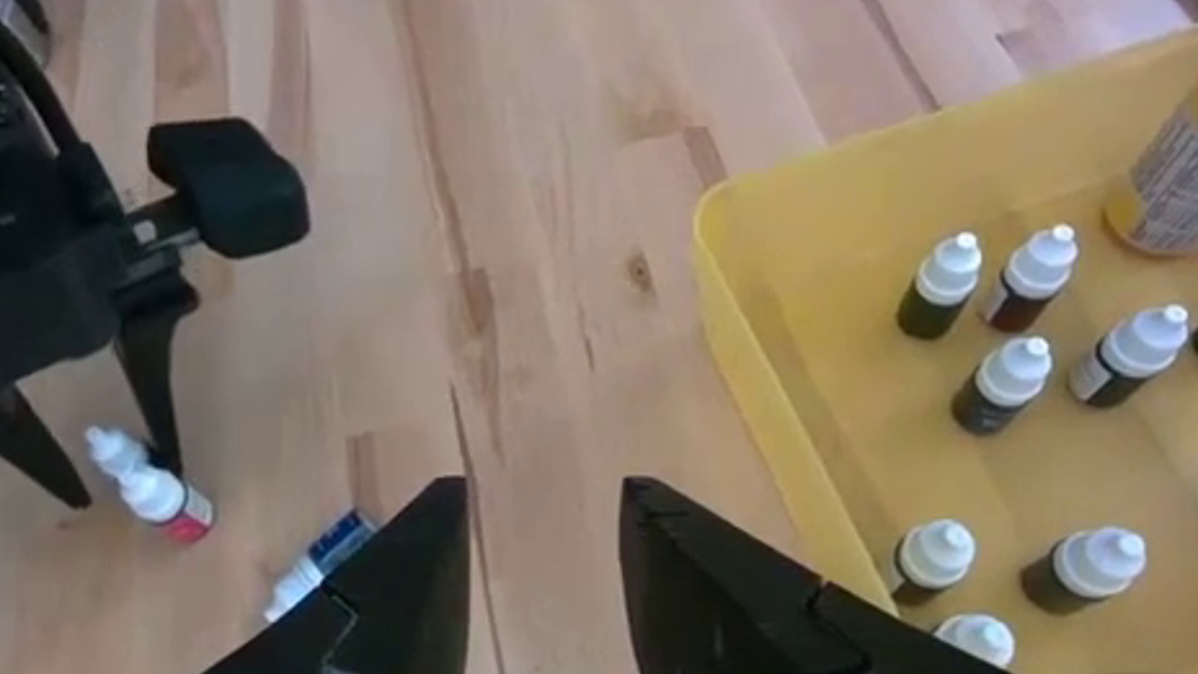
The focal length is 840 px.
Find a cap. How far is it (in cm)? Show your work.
Position in the image: (1101, 553)
Edges: (1099, 528), (1099, 597)
Size in pixels = 597 − 528 = 69 px
True size ≈ 2.0 cm
Depth = focal length × true size / size in pixels = 840 × 2.0 / 69 = 24.3 cm
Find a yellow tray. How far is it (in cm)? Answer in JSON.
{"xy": [1176, 466], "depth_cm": 27.3}
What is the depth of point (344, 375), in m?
0.341
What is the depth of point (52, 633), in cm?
31.1
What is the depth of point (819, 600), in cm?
7.3
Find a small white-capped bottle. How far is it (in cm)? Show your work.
Position in the image: (1137, 349)
Edges: (1078, 396), (1186, 313)
Size in pixels = √((1186 − 1078)² + (396 − 313)²) = 136 px
True size ≈ 4.4 cm
Depth = focal length × true size / size in pixels = 840 × 4.4 / 136 = 27.2 cm
